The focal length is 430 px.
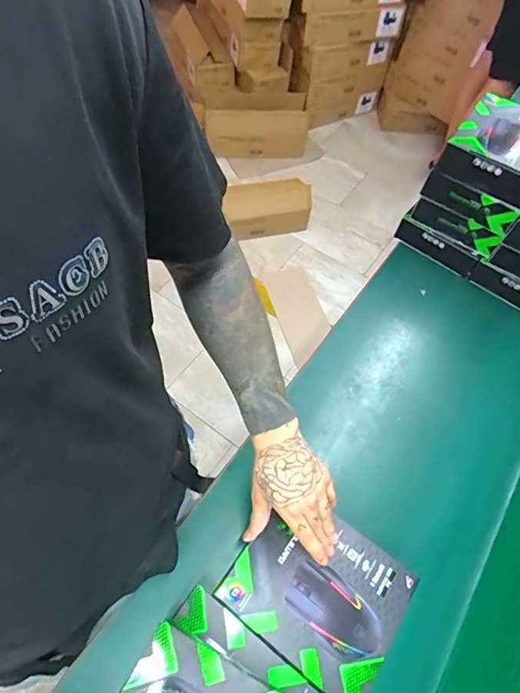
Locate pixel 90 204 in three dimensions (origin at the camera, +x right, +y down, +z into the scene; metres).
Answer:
(-0.086, -0.072, 0.214)

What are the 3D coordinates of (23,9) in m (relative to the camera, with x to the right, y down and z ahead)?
(-0.094, -0.134, 0.166)

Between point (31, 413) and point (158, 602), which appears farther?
point (158, 602)

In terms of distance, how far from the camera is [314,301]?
5.484ft

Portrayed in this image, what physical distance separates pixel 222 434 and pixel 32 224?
1.229 metres

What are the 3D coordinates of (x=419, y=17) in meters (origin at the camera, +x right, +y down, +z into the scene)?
(0.715, -1.487, 1.946)

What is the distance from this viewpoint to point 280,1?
163.6 cm

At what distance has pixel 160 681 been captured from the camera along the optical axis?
38.5cm

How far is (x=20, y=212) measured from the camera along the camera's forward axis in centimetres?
18.2

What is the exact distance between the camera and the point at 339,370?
689 mm

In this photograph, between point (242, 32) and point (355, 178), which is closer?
point (242, 32)

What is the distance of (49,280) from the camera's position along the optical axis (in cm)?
20.2

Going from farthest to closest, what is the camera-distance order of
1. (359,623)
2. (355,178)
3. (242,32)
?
1. (355,178)
2. (242,32)
3. (359,623)

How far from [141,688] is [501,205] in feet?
2.558

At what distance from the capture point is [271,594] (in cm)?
48.6

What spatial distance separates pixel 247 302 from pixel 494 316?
0.539 m

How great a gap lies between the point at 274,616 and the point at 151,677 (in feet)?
0.474

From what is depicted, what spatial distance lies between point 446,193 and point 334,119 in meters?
1.825

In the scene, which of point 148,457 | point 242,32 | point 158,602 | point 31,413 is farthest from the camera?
point 242,32

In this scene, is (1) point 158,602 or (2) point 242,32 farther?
(2) point 242,32

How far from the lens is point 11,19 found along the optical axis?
164 millimetres

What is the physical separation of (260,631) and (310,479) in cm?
17.0

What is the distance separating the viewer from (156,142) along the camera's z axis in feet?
0.837
